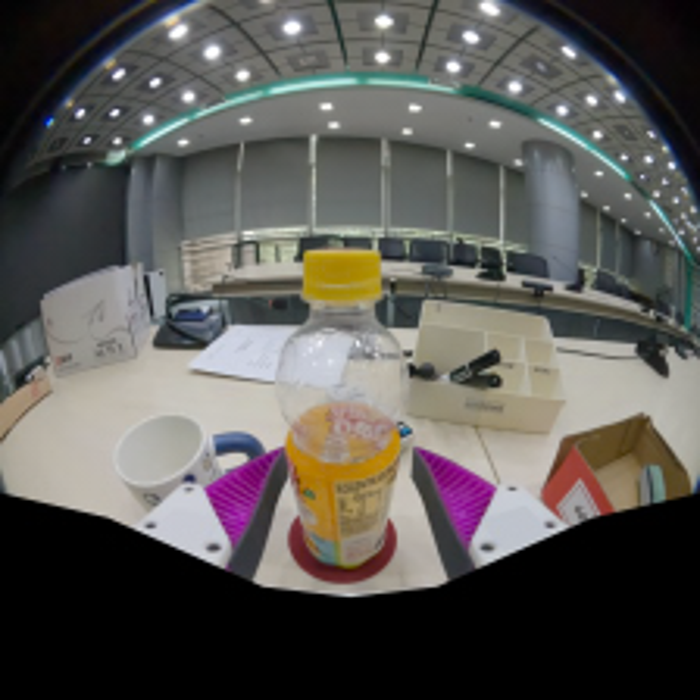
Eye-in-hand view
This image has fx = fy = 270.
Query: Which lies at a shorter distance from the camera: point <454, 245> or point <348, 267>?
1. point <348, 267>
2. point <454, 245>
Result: 1
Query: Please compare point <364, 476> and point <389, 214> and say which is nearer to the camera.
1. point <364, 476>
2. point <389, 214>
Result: 1
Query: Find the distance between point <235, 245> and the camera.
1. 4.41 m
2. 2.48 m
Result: 1
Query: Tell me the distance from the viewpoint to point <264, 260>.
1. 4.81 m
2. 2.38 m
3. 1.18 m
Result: 1
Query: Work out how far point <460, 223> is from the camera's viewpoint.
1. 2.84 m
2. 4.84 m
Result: 2
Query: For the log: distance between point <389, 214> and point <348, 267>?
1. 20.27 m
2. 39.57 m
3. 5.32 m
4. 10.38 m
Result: 3
